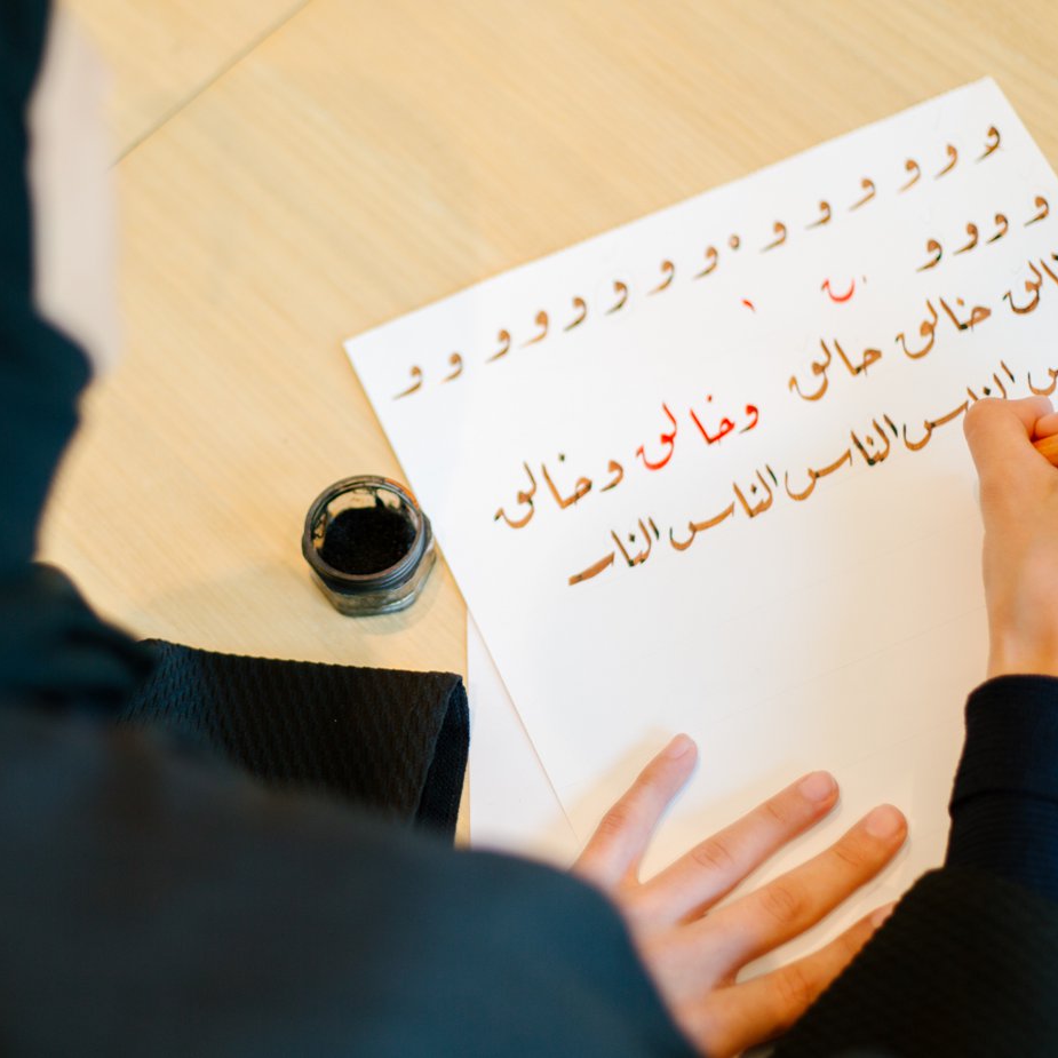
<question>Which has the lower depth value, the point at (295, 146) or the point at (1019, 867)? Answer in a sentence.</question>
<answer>Weighing the point at (295, 146) against the point at (1019, 867) for camera distance, the nearer is the point at (1019, 867).</answer>
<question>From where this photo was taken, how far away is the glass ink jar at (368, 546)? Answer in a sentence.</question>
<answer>The glass ink jar at (368, 546) is at a depth of 51.2 centimeters.</answer>
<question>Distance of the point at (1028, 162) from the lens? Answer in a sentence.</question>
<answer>The point at (1028, 162) is at a depth of 55.0 centimeters.</answer>
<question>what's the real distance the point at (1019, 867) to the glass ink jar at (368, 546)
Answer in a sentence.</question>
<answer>Between the point at (1019, 867) and the glass ink jar at (368, 546), the distance is 21.6 centimeters.</answer>
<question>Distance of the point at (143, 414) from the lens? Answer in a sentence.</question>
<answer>From the viewpoint of this photo, the point at (143, 414) is 55.0 centimeters away.</answer>
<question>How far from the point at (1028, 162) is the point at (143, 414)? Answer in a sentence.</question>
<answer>A string stretched from the point at (143, 414) to the point at (1028, 162) would measure 31.7 centimeters.</answer>
